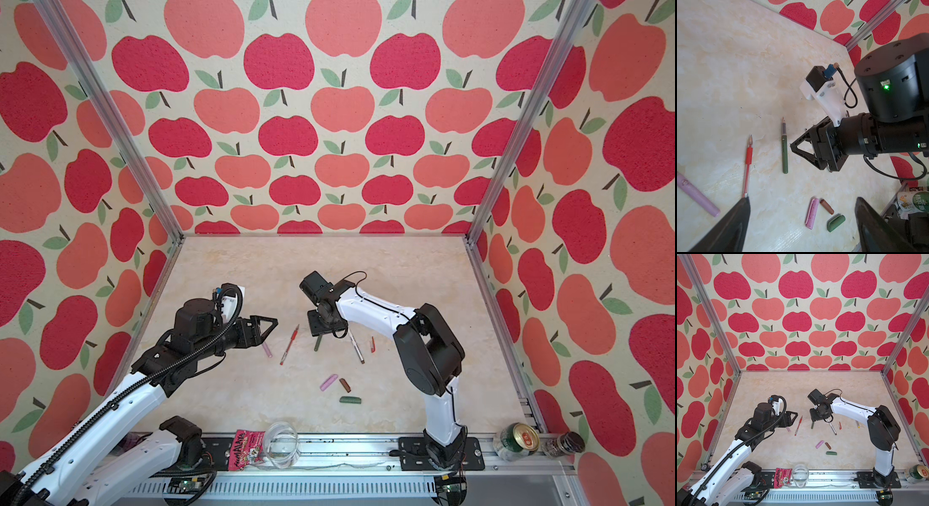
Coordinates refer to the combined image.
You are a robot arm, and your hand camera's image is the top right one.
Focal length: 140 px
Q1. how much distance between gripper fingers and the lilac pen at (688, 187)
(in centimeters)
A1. About 19.9 cm

